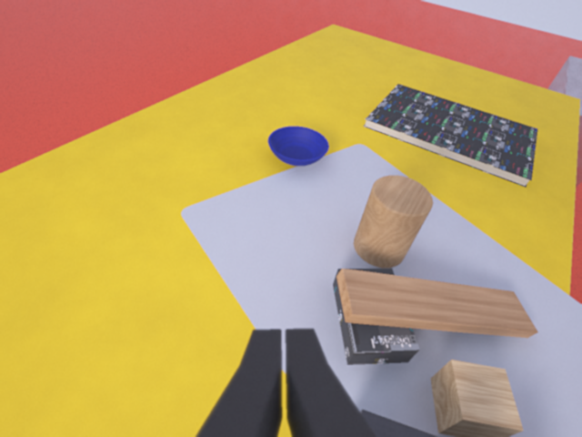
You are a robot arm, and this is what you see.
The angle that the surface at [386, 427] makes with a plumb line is 90 deg.
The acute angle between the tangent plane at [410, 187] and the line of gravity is 90 deg.
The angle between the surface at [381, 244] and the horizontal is 90 deg.
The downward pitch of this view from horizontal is 46 deg.
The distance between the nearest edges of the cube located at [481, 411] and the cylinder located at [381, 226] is 4.2 inches.
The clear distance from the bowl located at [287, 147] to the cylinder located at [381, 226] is 4.2 inches.
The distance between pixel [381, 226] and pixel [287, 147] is 8.3 inches.
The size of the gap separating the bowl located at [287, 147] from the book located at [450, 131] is 4.1 inches.
